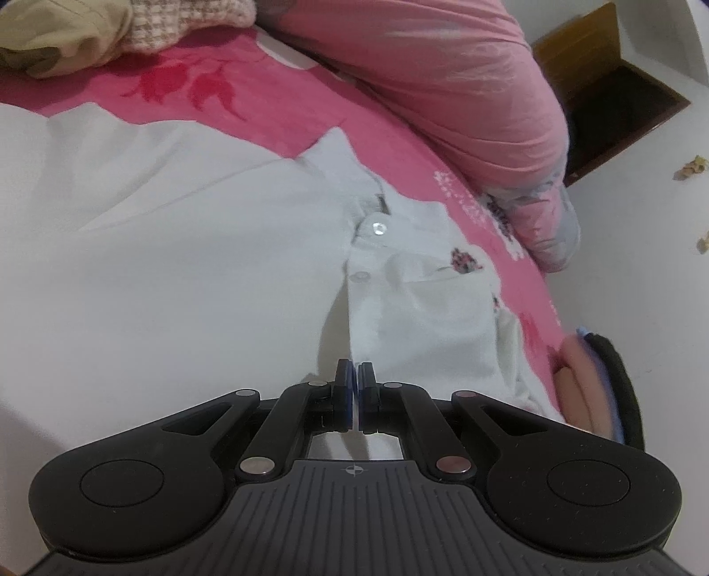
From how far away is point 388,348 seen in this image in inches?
6.74

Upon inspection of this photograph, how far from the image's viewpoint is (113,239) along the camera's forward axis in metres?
0.108

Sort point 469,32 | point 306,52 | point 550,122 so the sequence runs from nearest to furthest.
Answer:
point 469,32 < point 306,52 < point 550,122

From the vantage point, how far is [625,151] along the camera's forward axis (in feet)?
4.528

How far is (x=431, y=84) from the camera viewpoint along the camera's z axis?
0.402 metres

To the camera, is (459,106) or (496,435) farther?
(459,106)

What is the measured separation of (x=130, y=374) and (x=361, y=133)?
36.6 cm

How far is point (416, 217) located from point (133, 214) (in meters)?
0.250

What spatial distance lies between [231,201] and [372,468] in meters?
0.149

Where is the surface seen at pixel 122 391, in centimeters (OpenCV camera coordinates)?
(-8.1, 3.5, 9.1)

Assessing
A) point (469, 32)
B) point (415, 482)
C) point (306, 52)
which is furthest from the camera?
point (306, 52)

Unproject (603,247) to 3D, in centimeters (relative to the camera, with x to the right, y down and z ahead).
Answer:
(129.5, -23.4, 138.1)

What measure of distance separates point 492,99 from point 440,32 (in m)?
0.140

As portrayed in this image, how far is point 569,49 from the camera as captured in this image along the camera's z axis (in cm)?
134.6

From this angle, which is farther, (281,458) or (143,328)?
(143,328)

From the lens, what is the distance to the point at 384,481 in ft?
0.198

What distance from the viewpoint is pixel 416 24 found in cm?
31.1

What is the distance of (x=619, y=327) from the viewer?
1.190m

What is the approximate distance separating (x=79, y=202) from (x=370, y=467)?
145 millimetres

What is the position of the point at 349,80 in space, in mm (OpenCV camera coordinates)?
(-10, -316, 427)

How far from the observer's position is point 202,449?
0.063 metres

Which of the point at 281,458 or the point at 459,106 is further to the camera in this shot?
the point at 459,106

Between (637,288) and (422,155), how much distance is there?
4.666ft
